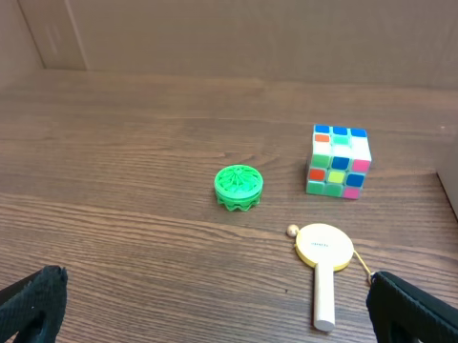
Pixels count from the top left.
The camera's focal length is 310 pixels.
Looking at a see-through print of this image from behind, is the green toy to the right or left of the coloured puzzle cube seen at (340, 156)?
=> Right
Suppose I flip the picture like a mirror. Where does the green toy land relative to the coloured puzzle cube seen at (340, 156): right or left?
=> Right
